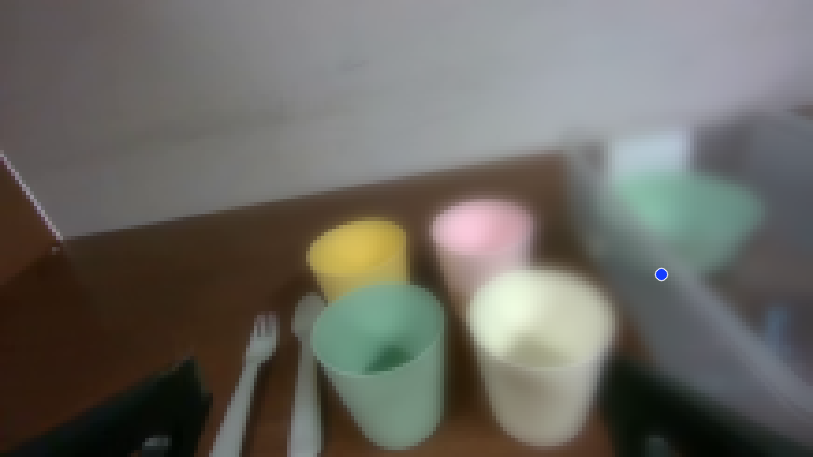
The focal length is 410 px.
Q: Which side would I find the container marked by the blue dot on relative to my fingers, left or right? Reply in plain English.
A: To line up with the container marked by the blue dot, the gripper must shift right.
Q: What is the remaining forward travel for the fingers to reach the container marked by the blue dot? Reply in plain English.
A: The fingertips would come level with the container marked by the blue dot after a forward move of 146 mm.
